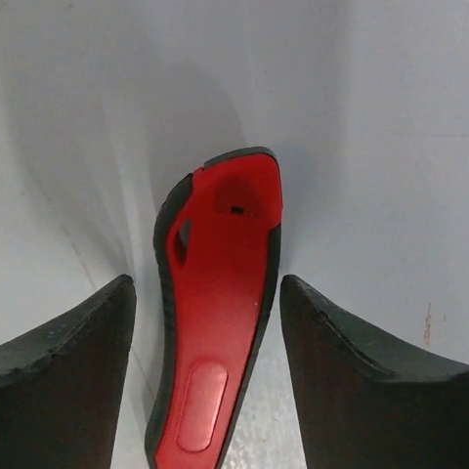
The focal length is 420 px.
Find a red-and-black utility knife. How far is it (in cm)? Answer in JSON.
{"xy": [220, 214], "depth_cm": 12.4}
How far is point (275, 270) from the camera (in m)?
0.133
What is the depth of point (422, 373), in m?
0.068
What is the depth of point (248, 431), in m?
0.181
